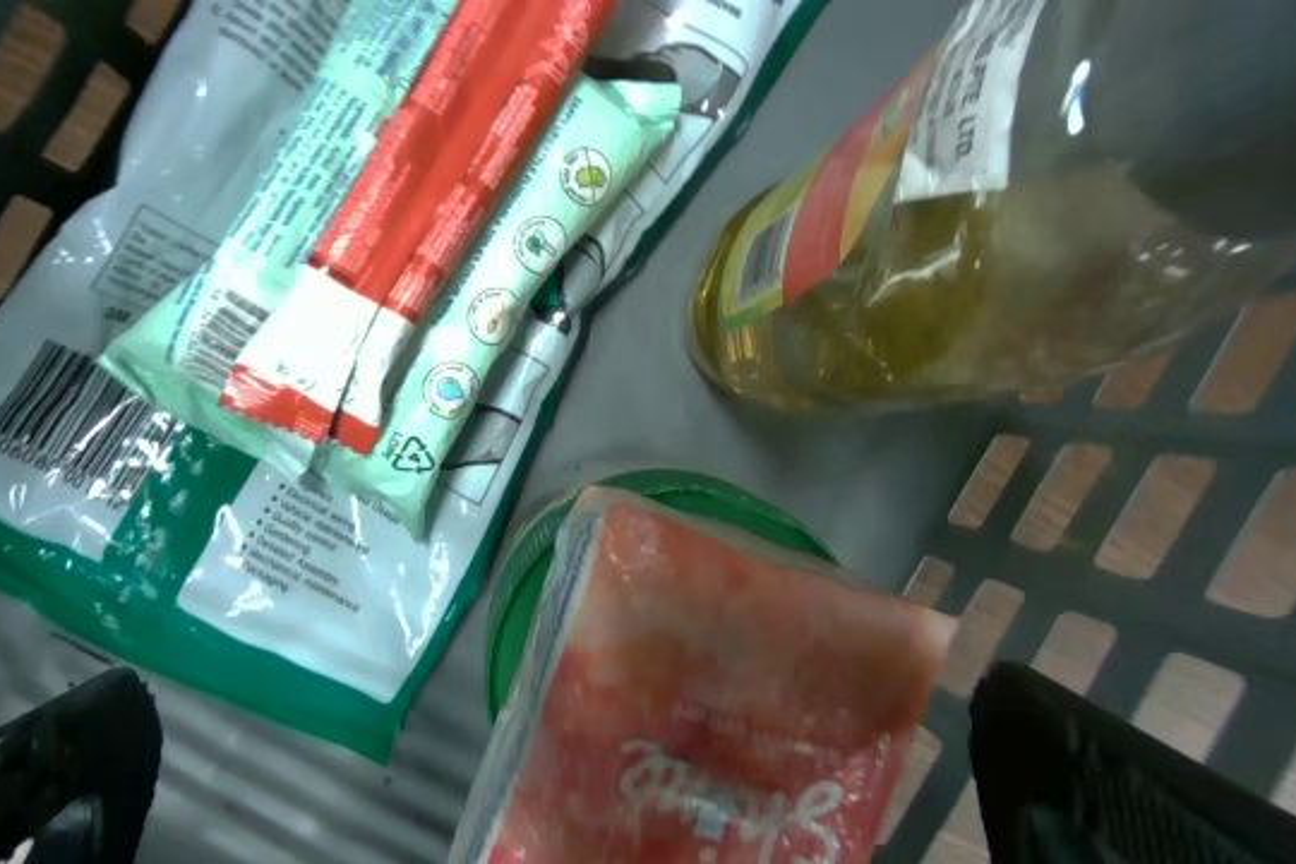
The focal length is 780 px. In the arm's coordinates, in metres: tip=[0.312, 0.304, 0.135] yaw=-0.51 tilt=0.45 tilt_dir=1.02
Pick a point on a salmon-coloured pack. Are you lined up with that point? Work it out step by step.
Salmon-coloured pack: at (726, 675)
Spot straight below the gripper: (559, 691)
Offset right in the image: about 0.022 m
Offset up in the image: about 0.002 m
Image right, in the arm's axes = (cos(yaw), sin(yaw)) = (cos(-0.51), sin(-0.51)) = (0.873, -0.488)
Image up, in the arm's axes = (-sin(yaw), cos(yaw)) = (0.488, 0.873)
Move = offset right * image right + offset up * image up = 0.022 * (0.873, -0.488) + 0.002 * (0.488, 0.873) = (0.020, -0.009) m
New position = tip + move = (0.312, 0.304) + (0.020, -0.009) = (0.332, 0.295) m
Distance to move = sqrt(0.020^2 + (-0.009)^2) = 0.022 m
Lined up (within 0.02 m)? 0.022 >= 0.02, so no
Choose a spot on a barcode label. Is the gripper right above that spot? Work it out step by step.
Barcode label: at (70, 423)
Spot straight below the gripper: (559, 691)
Offset right in the image: about -0.112 m
Offset up in the image: about 0.035 m
Image right, in the arm's axes = (cos(yaw), sin(yaw)) = (cos(-0.51), sin(-0.51)) = (0.873, -0.488)
Image up, in the arm's axes = (-sin(yaw), cos(yaw)) = (0.488, 0.873)
Move = offset right * image right + offset up * image up = -0.112 * (0.873, -0.488) + 0.035 * (0.488, 0.873) = (-0.081, 0.085) m
New position = tip + move = (0.312, 0.304) + (-0.081, 0.085) = (0.231, 0.389) m
Distance to move = sqrt((-0.081)^2 + 0.085^2) = 0.117 m
Lined up (within 0.02 m)? 0.117 >= 0.02, so no
